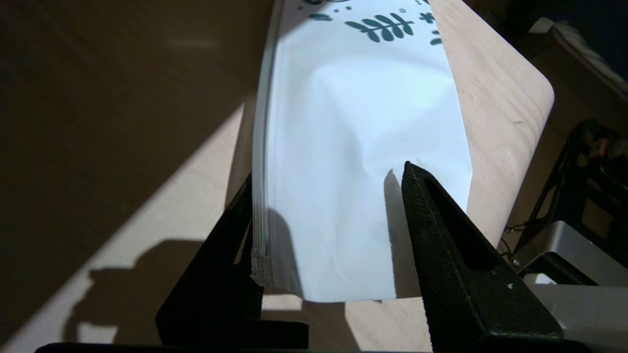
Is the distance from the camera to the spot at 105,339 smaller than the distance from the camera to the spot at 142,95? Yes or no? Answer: Yes.
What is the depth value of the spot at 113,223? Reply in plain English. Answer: From where the picture was taken, the spot at 113,223 is about 15.1 centimetres away.
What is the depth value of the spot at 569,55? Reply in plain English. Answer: From the lens, the spot at 569,55 is about 109.7 centimetres away.
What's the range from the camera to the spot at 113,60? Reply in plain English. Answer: The range from the camera to the spot at 113,60 is 17.2 centimetres.
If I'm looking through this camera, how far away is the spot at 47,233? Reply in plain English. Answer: The scene depth at the spot at 47,233 is 14.2 centimetres.
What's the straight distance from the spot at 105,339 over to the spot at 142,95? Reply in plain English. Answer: distance from the spot at 105,339 to the spot at 142,95 is roughly 12.1 centimetres
